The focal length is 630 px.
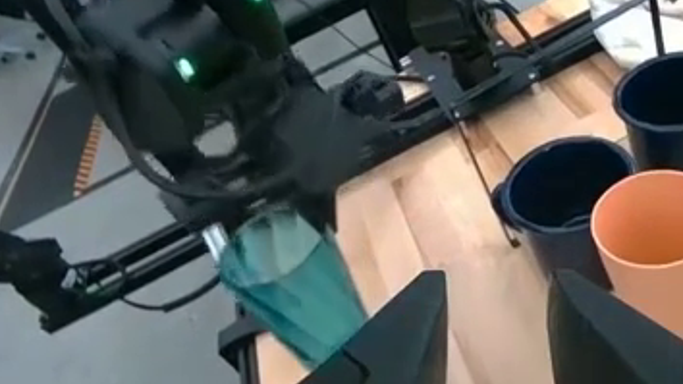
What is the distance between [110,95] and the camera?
1.174 ft

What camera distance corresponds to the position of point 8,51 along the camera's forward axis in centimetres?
560.9

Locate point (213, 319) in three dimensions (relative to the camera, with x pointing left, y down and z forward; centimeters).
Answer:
(40.7, 41.9, 215.8)

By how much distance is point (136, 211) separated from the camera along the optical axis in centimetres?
288.2

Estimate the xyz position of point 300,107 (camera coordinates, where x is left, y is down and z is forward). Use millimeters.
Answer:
(24, -54, 407)

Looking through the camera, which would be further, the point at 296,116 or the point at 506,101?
the point at 506,101

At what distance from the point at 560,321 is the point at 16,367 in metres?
2.743

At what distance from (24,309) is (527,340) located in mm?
2656

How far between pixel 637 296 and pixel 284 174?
0.234 m

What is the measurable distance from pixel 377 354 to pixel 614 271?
0.326m

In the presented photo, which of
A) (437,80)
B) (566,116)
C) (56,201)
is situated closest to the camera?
(566,116)

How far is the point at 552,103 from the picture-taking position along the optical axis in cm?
73.5

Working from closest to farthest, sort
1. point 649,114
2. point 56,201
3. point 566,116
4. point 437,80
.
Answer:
point 649,114
point 566,116
point 437,80
point 56,201

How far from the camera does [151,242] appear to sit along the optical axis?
88.3 cm

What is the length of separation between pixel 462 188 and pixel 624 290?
34.9 centimetres

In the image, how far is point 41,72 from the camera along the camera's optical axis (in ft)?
16.797

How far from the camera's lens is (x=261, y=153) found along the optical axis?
16.27 inches

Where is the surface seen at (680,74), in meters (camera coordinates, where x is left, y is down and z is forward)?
(-0.288, -0.101, 0.493)

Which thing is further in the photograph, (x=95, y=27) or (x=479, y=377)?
(x=479, y=377)

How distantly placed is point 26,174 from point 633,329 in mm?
4047

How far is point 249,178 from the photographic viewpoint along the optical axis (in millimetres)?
418

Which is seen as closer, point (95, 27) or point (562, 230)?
point (95, 27)

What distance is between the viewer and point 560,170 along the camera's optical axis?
494 mm
